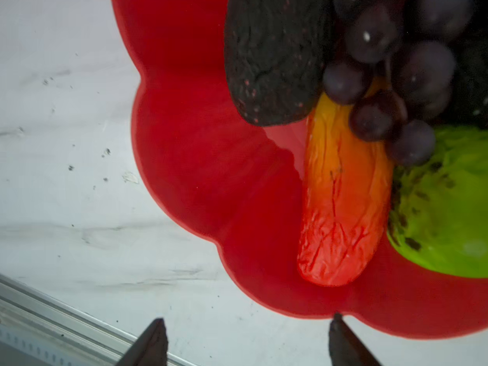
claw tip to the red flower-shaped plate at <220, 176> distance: 3.4 inches.
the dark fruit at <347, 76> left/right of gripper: Right.
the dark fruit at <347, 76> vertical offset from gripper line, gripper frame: 3.1 inches up.
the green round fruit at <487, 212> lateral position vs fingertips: 3.5 inches right.
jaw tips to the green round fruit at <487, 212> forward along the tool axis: 0.9 inches.
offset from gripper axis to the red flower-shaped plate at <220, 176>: 0.7 inches left, 0.9 inches up.
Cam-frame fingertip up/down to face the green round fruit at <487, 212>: Up.
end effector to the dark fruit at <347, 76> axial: 1.7 inches.
